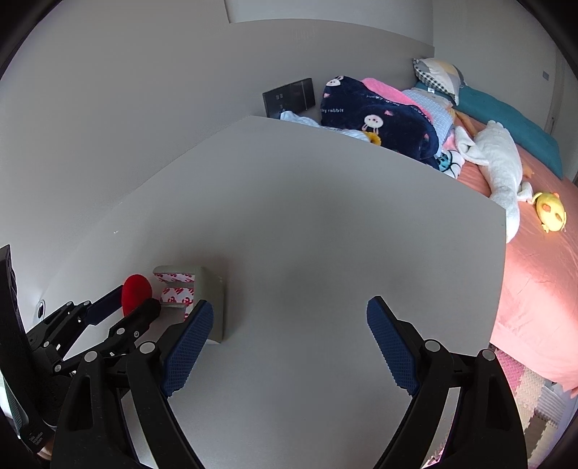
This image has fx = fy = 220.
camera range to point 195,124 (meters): 0.338
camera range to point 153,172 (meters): 0.322
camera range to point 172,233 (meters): 0.230
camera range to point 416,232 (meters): 0.190
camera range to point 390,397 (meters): 0.113
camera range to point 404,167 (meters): 0.249
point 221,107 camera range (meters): 0.356
